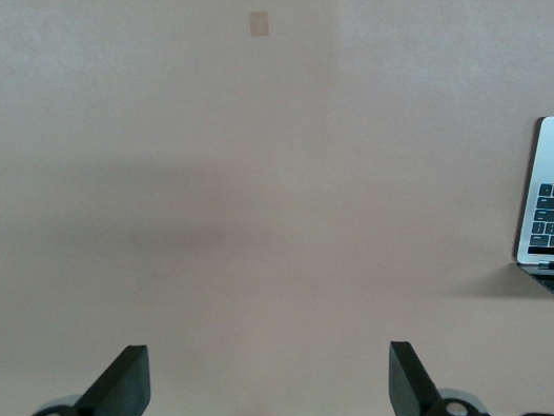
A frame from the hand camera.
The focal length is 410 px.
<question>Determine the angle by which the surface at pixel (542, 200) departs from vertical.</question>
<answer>90 degrees</answer>
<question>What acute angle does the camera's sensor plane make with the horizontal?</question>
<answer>16 degrees</answer>
